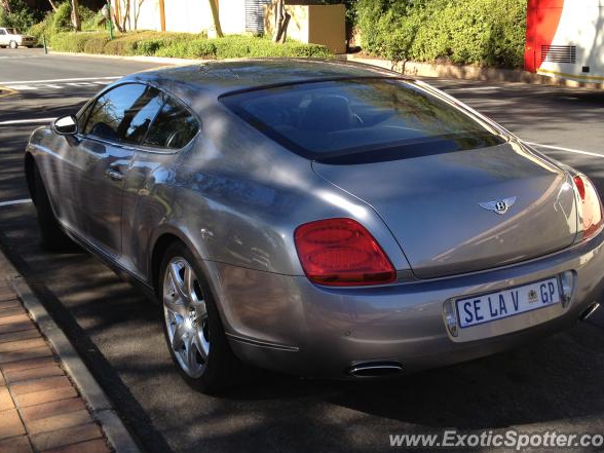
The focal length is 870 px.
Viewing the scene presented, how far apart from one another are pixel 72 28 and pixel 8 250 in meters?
54.4

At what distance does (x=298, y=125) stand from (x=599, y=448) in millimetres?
1957

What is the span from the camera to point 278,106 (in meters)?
4.33

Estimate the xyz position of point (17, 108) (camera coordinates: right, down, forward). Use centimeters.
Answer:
(-561, -233, 1717)

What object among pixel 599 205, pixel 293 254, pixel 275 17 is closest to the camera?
pixel 293 254

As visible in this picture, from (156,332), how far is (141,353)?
1.06 feet

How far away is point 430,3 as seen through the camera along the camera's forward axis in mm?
26340

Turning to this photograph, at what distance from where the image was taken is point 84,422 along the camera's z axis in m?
3.73

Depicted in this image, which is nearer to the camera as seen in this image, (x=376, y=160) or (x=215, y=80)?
(x=376, y=160)

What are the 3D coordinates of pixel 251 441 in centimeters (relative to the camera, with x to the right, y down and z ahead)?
(-22, 91, 370)

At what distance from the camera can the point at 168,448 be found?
368cm

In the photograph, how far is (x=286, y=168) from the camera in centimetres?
378

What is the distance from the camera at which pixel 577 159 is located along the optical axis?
32.0ft

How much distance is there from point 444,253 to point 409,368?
481 millimetres

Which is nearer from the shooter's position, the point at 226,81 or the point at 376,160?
the point at 376,160

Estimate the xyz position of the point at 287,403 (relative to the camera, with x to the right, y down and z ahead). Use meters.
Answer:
(-0.07, 0.82, 4.04)

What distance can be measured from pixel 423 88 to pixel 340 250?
6.06ft

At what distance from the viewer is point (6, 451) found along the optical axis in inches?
138

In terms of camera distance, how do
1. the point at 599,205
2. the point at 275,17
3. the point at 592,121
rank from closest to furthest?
the point at 599,205, the point at 592,121, the point at 275,17

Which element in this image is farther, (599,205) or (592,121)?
(592,121)

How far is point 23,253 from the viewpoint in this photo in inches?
266

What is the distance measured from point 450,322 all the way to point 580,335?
1552 millimetres

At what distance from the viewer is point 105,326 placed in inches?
203
